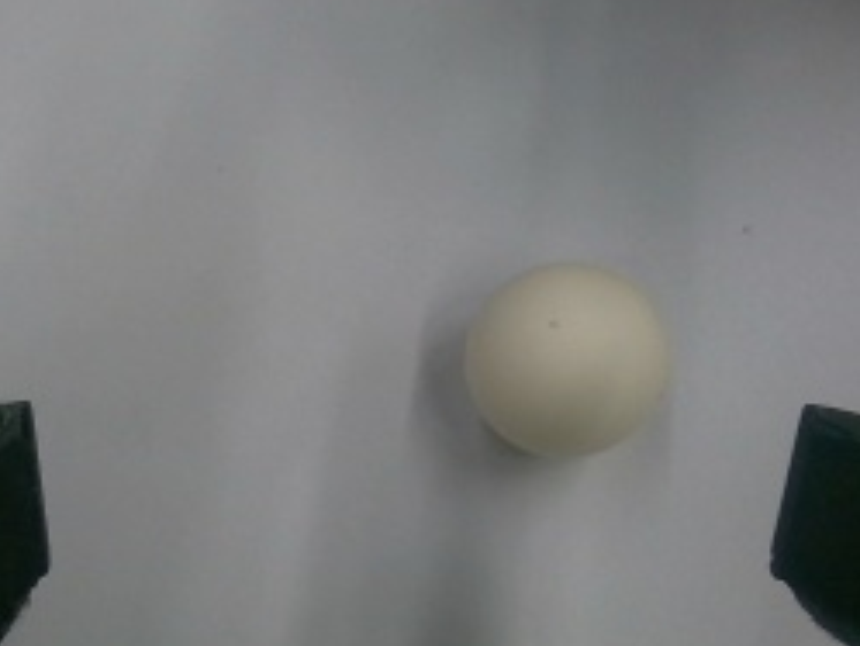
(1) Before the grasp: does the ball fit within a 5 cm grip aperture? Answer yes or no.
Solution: Yes
